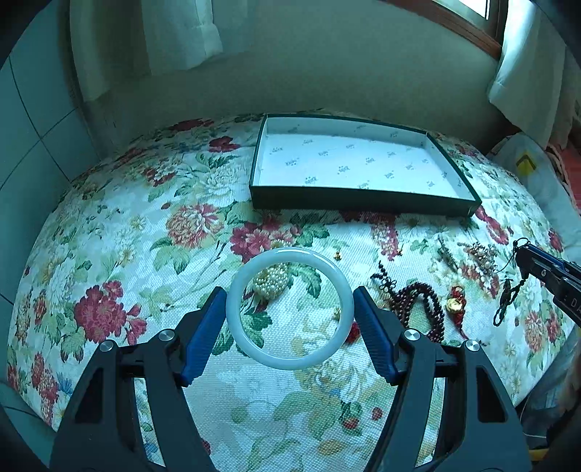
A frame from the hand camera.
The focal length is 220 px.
The distance between the camera and the spot at pixel (385, 243) comes out to 0.234 meters.
The spot at pixel (322, 292) appears at a camera distance of 0.199 meters.
As the crow flies, the spot at pixel (418, 70) to the spot at pixel (197, 126) is 0.624 meters.
The estimated depth of the spot at pixel (439, 221) from the camera is 0.259 meters.
The straight-line distance between the spot at pixel (458, 182) and the spot at pixel (322, 292) is 0.305 meters.
The direct distance between the spot at pixel (439, 221) and the spot at pixel (364, 231) works out to 0.123 meters.
From where the picture was taken, the spot at pixel (418, 70) is about 0.431 meters away.
How much farther the spot at pixel (458, 182) is than the spot at pixel (364, 231) from the camera: 0.047 meters.
